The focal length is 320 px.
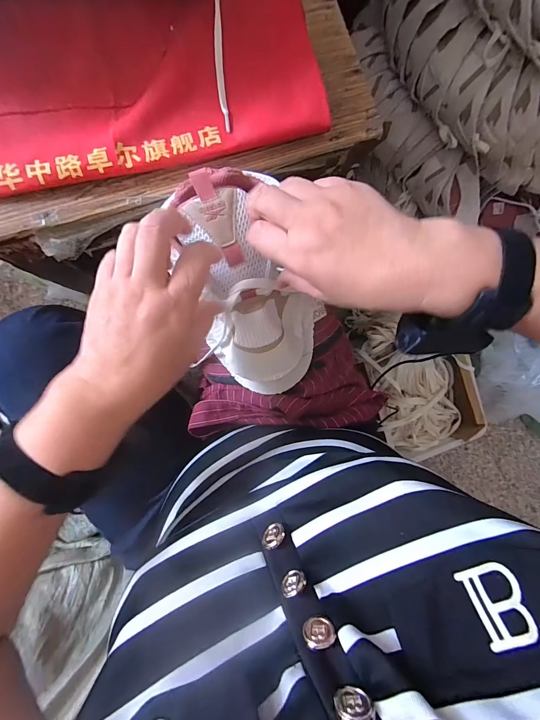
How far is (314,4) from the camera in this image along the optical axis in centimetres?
32.8

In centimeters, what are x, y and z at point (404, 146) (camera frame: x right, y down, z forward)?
(24.8, -39.4, 58.8)

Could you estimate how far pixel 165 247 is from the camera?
0.215m

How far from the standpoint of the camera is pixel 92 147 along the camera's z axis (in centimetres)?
29.4

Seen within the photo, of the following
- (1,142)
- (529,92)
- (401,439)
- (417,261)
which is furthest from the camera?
(401,439)

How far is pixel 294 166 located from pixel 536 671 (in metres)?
0.421

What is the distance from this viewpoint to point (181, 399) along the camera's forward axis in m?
0.488

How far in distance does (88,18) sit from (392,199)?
0.602m

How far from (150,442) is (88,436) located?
0.241m

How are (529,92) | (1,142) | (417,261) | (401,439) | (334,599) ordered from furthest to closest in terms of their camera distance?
(401,439) → (529,92) → (1,142) → (417,261) → (334,599)

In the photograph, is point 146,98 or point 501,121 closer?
point 146,98

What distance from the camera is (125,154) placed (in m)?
0.294

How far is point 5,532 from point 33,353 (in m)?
0.170

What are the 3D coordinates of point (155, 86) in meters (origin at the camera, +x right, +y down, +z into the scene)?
(-0.110, -0.263, 0.305)

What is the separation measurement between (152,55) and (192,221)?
0.178 metres

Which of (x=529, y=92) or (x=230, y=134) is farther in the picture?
(x=529, y=92)

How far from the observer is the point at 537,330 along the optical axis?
0.694ft

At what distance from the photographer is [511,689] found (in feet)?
0.462

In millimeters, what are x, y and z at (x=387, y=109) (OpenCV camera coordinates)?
(209, -448, 568)

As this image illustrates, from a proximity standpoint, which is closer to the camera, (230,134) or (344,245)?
(344,245)

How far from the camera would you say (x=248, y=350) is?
31.9 centimetres

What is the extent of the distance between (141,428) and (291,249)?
0.334 meters

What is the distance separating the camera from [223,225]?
0.279 meters
